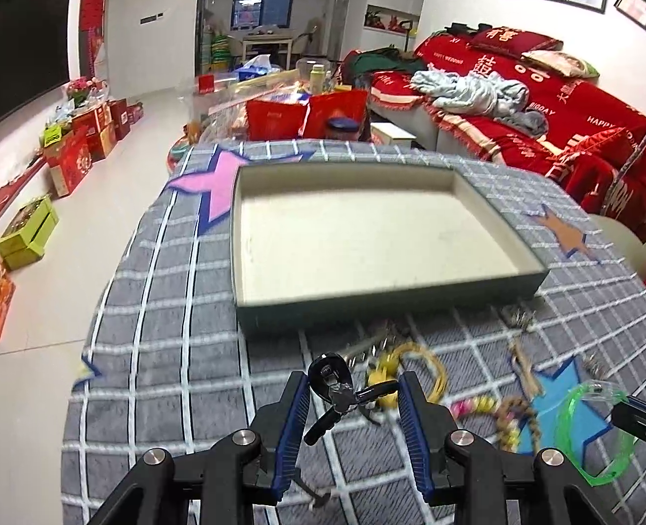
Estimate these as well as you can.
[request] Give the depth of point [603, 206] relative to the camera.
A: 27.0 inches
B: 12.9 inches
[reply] A: 27.0 inches
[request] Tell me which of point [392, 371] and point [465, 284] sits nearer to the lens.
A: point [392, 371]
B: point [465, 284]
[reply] A: point [392, 371]
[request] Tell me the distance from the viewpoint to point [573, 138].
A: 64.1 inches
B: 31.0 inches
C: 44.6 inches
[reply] C: 44.6 inches
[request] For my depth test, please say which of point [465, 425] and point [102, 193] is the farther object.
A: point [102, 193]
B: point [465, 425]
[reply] A: point [102, 193]
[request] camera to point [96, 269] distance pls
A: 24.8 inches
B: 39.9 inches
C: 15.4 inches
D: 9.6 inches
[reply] B: 39.9 inches
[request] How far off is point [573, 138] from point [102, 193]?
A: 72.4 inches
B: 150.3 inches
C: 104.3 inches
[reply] C: 104.3 inches
